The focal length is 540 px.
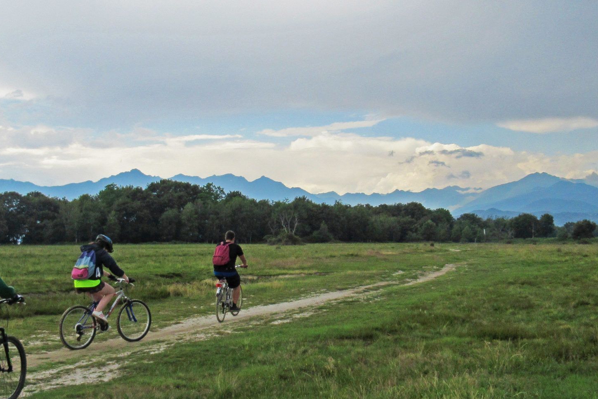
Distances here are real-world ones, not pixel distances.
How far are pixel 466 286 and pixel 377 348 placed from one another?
1726cm

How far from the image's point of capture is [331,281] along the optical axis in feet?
116

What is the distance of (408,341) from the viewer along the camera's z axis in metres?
14.3

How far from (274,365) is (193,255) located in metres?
53.8

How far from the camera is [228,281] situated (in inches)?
730

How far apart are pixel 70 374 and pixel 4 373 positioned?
4.28 feet

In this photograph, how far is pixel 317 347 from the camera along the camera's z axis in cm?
1319

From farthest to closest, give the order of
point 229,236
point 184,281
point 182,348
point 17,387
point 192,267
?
point 192,267
point 184,281
point 229,236
point 182,348
point 17,387

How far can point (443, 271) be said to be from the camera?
4634 cm

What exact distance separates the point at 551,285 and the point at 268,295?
15.5 metres

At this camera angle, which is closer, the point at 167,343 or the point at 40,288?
the point at 167,343

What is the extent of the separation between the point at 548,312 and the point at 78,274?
16.2 m

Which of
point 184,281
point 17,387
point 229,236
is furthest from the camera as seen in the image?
point 184,281

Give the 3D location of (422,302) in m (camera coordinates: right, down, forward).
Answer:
(5.02, 4.27, 21.79)

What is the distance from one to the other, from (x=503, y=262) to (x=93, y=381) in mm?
53268

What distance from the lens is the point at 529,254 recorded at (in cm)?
7360

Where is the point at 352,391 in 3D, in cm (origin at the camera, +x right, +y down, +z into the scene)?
(95, 343, 937)

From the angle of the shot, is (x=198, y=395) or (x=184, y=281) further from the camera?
(x=184, y=281)

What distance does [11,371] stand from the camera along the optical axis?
9.02 meters

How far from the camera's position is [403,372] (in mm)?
10885

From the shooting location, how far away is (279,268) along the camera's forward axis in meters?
47.2

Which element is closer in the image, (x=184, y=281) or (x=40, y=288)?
(x=40, y=288)

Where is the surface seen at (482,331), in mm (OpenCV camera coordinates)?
(5226, 3804, 15210)
